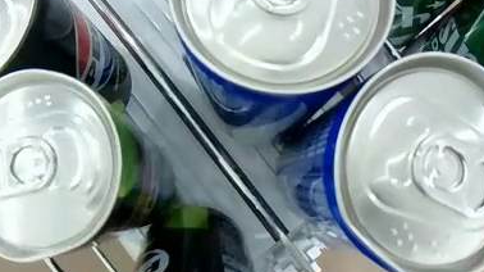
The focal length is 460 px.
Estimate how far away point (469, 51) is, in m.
0.134
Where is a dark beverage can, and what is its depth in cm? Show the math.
Location: (53, 170)
Edge pixels: (23, 70), (83, 244)
Span in pixels = √((83 − 23)² + (244 − 70)²) = 184 px
Actual span ≈ 4.8 cm
Distance = focal length × actual span / span in pixels = 460 × 4.8 / 184 = 12.0 cm
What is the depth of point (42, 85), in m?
0.115
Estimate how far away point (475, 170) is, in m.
0.093
